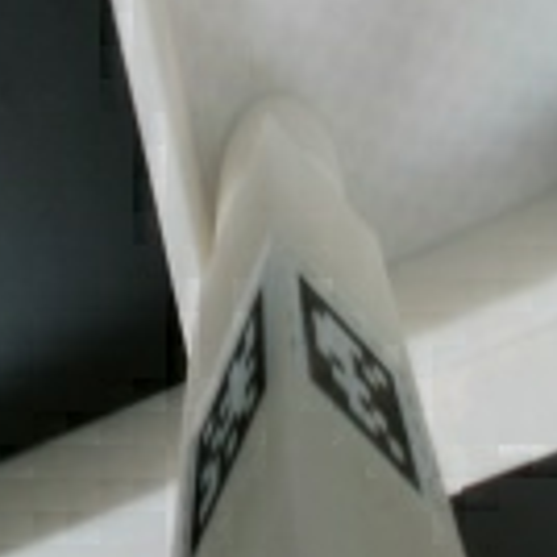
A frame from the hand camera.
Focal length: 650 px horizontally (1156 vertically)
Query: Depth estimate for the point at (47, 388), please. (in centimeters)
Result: 19.0 centimeters.
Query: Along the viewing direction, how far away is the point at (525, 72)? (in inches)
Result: 6.8 inches.
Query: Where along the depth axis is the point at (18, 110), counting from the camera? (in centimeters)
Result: 17.2 centimeters.
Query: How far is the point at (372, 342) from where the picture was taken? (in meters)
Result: 0.113 meters.
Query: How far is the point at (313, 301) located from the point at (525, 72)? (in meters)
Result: 0.096 meters.
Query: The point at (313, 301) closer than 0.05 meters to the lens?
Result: No.
